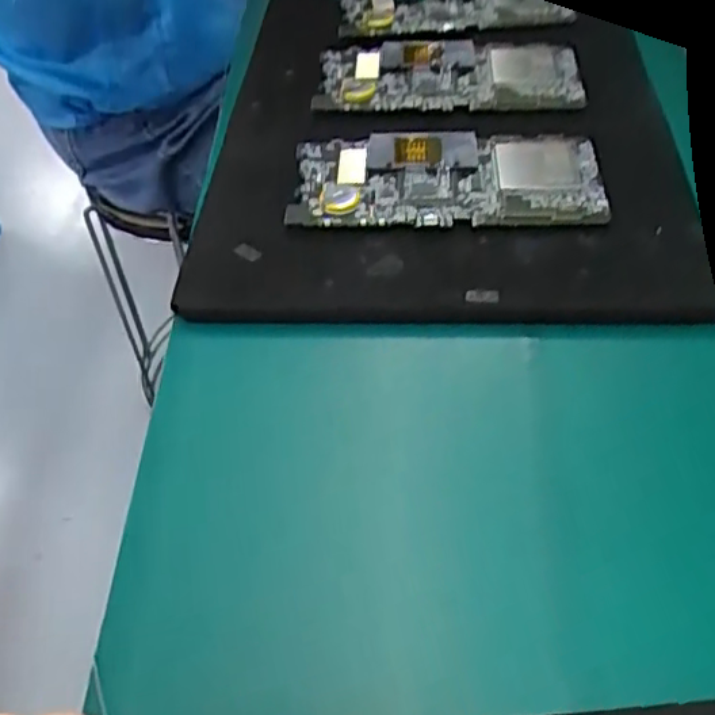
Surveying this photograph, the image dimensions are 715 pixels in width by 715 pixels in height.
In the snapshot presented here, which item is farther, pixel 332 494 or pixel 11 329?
pixel 11 329

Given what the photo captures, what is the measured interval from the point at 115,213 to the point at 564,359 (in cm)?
65.4

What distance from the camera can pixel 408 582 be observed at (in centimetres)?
36.0

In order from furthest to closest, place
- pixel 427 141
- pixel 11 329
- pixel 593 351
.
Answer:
pixel 11 329
pixel 427 141
pixel 593 351

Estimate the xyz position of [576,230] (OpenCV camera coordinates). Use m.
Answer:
(0.101, -0.058, 0.347)

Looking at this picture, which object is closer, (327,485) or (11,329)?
(327,485)

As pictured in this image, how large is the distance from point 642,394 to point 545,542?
0.082 m

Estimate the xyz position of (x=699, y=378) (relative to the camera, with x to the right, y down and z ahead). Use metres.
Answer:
(0.149, 0.009, 0.328)

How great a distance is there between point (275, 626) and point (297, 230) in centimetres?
18.9

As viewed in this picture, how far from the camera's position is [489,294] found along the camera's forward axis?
1.068ft

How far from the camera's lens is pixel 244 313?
1.123 ft

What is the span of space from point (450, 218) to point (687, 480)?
0.159m

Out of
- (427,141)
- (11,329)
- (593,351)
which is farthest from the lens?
(11,329)

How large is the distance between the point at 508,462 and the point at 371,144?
0.567 ft

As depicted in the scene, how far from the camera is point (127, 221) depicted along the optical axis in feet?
2.786

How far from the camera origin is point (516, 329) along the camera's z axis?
1.081 ft

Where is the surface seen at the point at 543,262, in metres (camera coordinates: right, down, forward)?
(0.083, -0.043, 0.337)

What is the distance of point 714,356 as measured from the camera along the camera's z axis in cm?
32.7

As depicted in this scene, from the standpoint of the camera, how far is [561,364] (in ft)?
1.097

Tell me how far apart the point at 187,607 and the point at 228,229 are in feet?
0.589

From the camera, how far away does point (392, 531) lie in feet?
1.175

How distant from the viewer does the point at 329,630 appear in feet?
1.183
